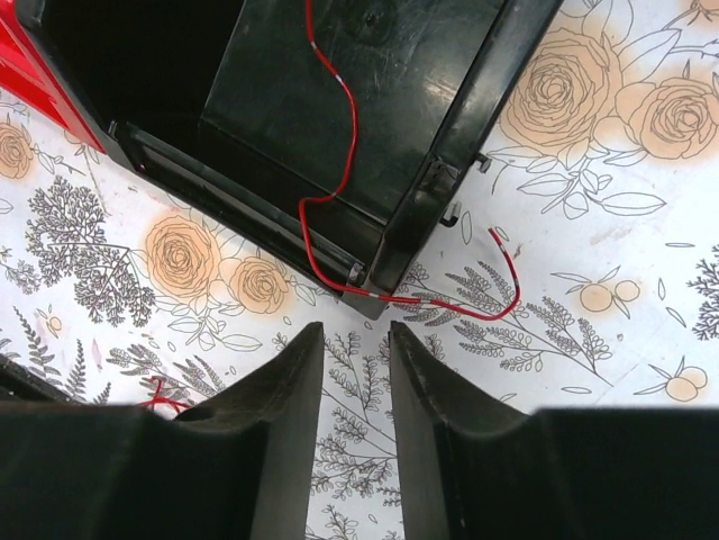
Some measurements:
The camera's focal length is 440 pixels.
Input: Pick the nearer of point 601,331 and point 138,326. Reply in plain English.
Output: point 601,331
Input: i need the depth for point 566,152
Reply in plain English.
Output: Point 566,152 sits about 15.9 cm away.
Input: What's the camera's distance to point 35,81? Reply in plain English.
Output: About 15.6 cm.
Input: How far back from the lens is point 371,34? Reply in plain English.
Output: Around 16.4 cm.
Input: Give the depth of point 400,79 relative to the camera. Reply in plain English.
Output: Point 400,79 sits about 16.5 cm away.
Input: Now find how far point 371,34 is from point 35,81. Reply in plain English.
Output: Just about 12.3 cm.
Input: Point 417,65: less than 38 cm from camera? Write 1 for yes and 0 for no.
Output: 1
